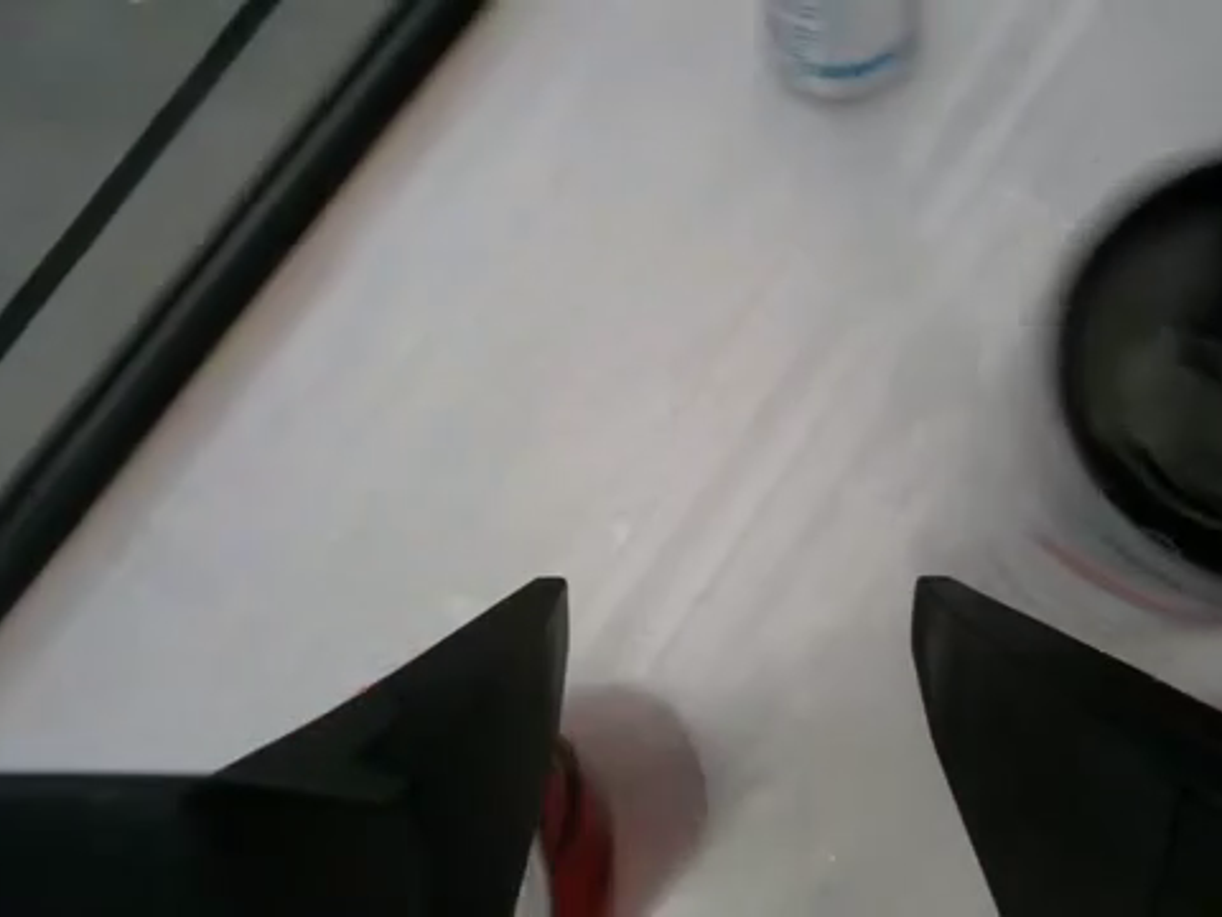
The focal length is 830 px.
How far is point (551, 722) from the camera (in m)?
0.09
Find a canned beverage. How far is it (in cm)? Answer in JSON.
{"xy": [841, 62], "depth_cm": 26.5}
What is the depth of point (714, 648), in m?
0.25
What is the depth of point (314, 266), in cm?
31.8
